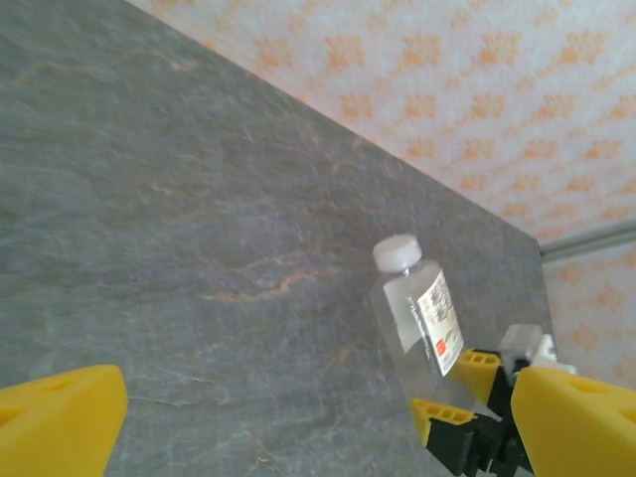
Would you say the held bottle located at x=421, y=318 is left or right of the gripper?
right
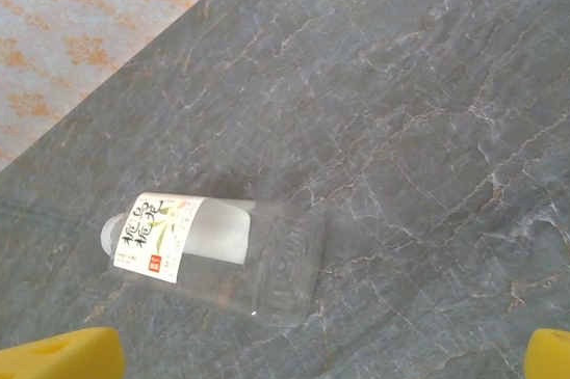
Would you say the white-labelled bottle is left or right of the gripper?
left
